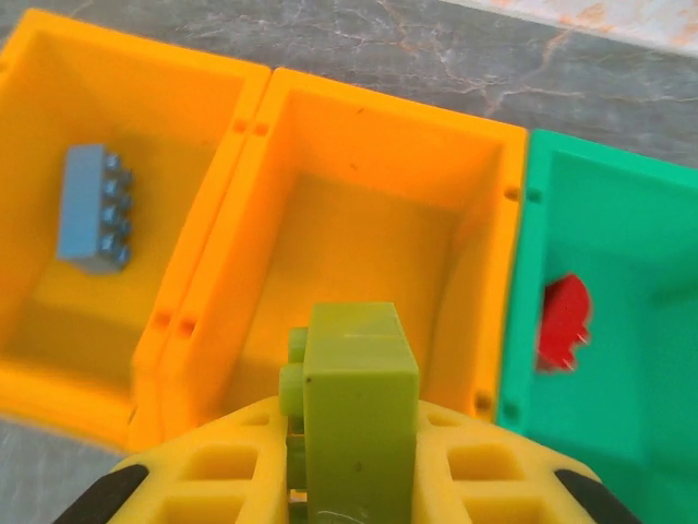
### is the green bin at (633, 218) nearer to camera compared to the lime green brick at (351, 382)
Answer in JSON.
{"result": false}

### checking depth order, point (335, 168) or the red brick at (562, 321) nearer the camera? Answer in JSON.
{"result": "red brick at (562, 321)"}

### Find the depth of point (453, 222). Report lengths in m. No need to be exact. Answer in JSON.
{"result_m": 0.25}

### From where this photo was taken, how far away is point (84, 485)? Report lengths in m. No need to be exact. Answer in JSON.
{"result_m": 0.21}

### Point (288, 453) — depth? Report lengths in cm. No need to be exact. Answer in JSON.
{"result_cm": 7}

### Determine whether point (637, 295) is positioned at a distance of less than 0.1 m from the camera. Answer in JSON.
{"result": false}

